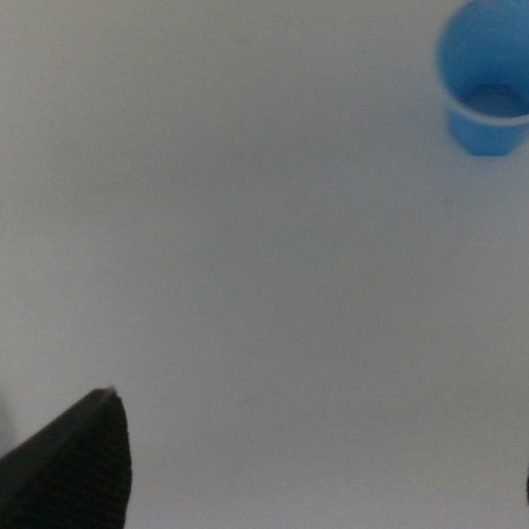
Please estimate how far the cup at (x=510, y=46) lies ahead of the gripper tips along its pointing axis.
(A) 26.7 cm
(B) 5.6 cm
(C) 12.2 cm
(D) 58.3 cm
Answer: A
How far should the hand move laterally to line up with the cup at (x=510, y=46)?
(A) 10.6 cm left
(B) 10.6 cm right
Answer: B
